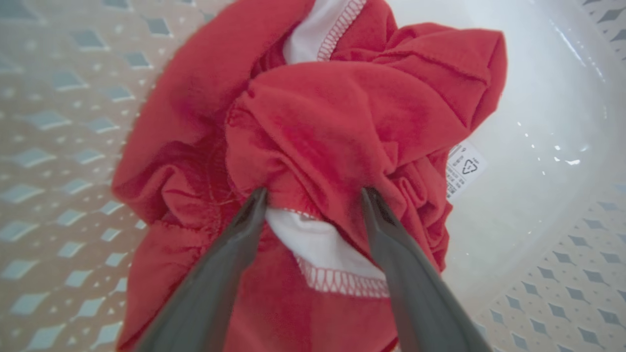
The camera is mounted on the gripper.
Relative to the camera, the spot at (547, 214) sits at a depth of 13.2 cm.
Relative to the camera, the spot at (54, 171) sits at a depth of 7.4 cm.
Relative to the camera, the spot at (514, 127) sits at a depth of 13.2 cm.
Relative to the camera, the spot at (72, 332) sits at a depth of 7.8 cm.
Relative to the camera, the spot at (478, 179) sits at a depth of 13.7 cm.
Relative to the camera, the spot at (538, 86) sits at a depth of 12.7 cm.
